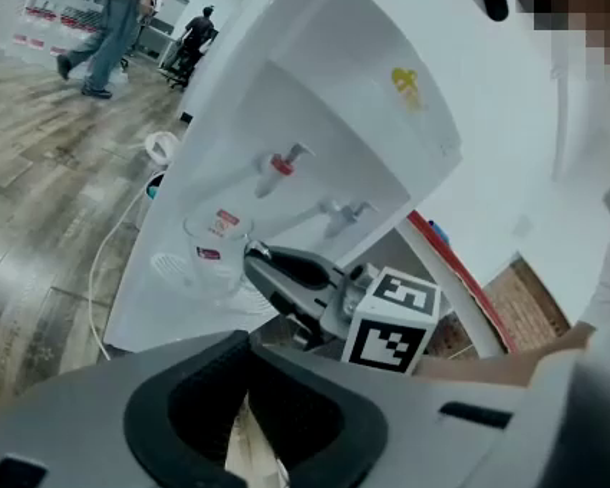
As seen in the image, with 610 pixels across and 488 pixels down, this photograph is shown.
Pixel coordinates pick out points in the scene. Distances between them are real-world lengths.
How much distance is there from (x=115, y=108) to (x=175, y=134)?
582 millimetres

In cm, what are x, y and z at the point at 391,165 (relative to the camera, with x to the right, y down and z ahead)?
(10.2, -8.8, 24.4)

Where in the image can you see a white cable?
(89, 287)

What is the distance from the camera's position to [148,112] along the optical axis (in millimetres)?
1466

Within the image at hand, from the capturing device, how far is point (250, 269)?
22.0 cm

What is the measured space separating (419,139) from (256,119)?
0.182 metres

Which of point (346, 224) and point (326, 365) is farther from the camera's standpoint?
point (346, 224)

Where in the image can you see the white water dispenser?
[362, 94]

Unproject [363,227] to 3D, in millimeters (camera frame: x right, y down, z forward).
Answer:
(83, -23, 311)

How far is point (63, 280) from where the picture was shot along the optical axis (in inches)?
15.60

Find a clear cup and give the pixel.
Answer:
[213, 246]

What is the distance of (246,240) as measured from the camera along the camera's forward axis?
302mm

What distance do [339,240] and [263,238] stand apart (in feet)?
0.366

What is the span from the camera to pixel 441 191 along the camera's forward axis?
1.015 meters

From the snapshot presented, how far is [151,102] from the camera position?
1656 mm

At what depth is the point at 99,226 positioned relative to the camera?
1.946 feet

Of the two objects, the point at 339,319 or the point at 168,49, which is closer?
the point at 339,319

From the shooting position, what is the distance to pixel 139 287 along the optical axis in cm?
28.9

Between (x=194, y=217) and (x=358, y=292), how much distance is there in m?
0.213

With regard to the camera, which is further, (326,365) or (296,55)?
(296,55)
